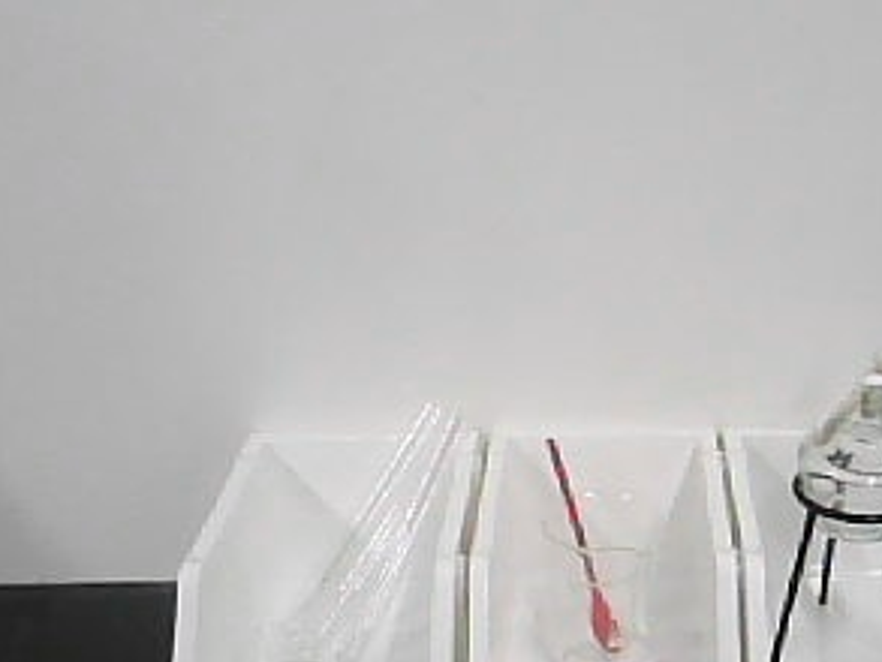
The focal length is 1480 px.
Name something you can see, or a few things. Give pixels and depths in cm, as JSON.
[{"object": "round glass flask", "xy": [862, 476], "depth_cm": 91.5}, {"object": "small beaker in bin", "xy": [627, 579], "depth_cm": 99.3}, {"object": "red stirring spatula", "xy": [609, 633], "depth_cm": 96.0}, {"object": "clear glass tubes", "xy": [362, 627], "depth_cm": 96.6}]
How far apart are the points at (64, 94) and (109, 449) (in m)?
0.238
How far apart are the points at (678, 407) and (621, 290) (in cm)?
9.3
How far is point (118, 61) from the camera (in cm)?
91.1
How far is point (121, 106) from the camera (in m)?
0.920
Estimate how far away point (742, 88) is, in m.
0.922
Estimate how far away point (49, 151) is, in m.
0.935
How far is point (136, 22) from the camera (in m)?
0.901
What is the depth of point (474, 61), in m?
0.913
